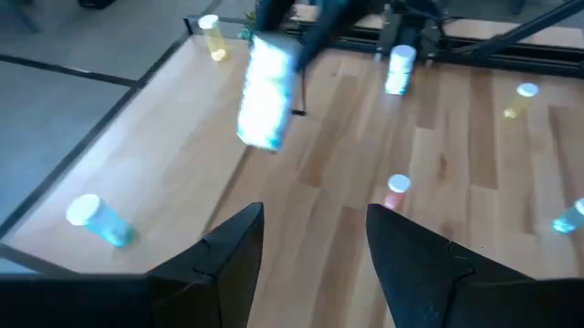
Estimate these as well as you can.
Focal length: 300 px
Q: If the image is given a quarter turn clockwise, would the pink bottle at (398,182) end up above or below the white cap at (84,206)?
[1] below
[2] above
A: [1] below
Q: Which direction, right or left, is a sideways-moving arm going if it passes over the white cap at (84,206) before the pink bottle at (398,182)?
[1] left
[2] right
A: [2] right
